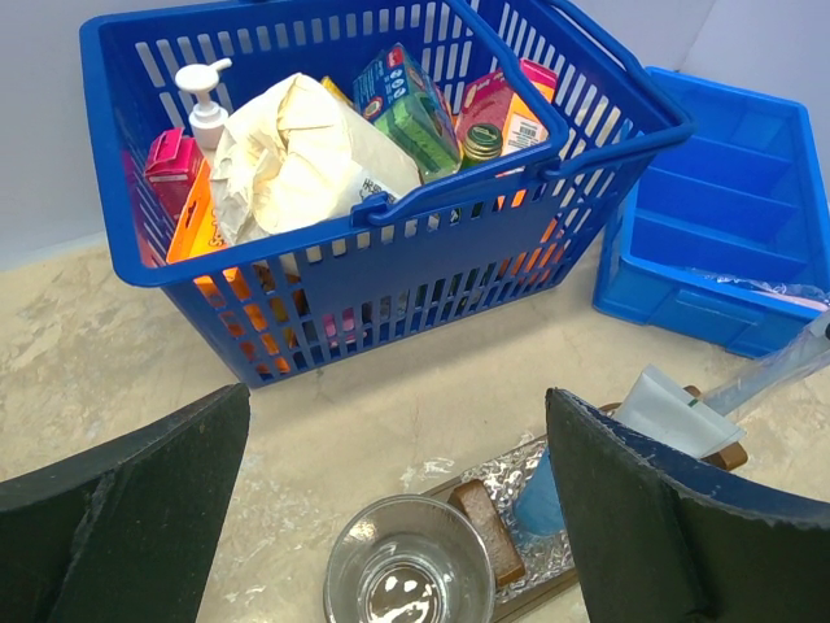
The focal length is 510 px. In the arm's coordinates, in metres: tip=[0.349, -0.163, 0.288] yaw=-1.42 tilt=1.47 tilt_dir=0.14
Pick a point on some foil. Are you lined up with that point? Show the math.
Foil: pixel (506, 474)
Spot straight below the gripper: (392, 531)
Error right in the picture ≈ 0.071 m
Error up in the picture ≈ 0.039 m
Picture right, in the arm's axes = (cos(yaw), sin(yaw)) = (cos(-1.42), sin(-1.42)) = (0.150, -0.989)
Picture up, in the arm's axes = (-sin(yaw), cos(yaw)) = (0.989, 0.150)
Move = error right × picture right + error up × picture up = 0.071 × (0.150, -0.989) + 0.039 × (0.989, 0.150) = (0.049, -0.064) m
New position = tip + move = (0.349, -0.163) + (0.049, -0.064) = (0.398, -0.227) m
Length of the move = √(0.049² + (-0.064)²) = 0.081 m
Lined up (within 0.02 m)? 0.081 ≥ 0.02, so no
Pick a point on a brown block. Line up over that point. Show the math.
Brown block: pixel (471, 499)
Spot straight below the gripper: (392, 531)
Error right in the picture ≈ 0.046 m
Error up in the picture ≈ 0.020 m
Picture right, in the arm's axes = (cos(yaw), sin(yaw)) = (cos(-1.42), sin(-1.42)) = (0.150, -0.989)
Picture up, in the arm's axes = (-sin(yaw), cos(yaw)) = (0.989, 0.150)
Move = error right × picture right + error up × picture up = 0.046 × (0.150, -0.989) + 0.020 × (0.989, 0.150) = (0.027, -0.042) m
New position = tip + move = (0.349, -0.163) + (0.027, -0.042) = (0.376, -0.205) m
Length of the move = √(0.027² + (-0.042)²) = 0.050 m
Lined up before the move (within 0.02 m)? 0.050 ≥ 0.02, so no
